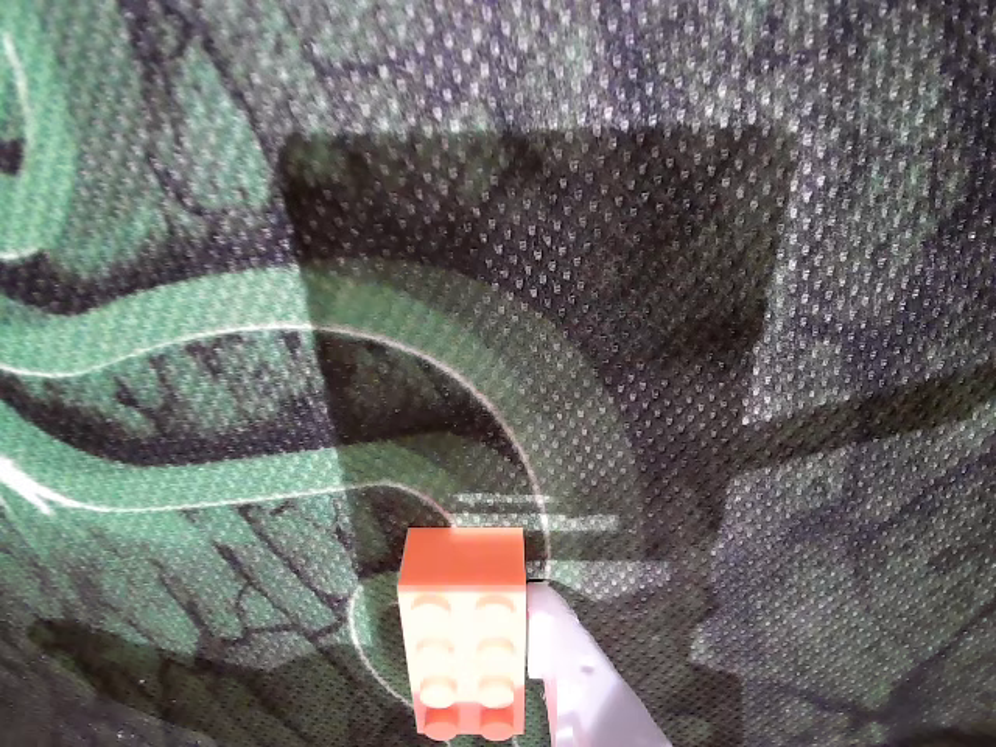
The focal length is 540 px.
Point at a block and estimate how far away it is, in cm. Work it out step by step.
Position in the image: (461, 582)
Edge pixels: (403, 634), (525, 634)
Span in pixels = 525 − 403 = 122 px
Physical span ≈ 1.9 cm
Depth = focal length × physical span ÷ span in pixels = 540 × 1.9 ÷ 122 = 8.4 cm
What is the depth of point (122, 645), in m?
0.112
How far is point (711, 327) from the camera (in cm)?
6.8
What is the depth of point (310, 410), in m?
0.079
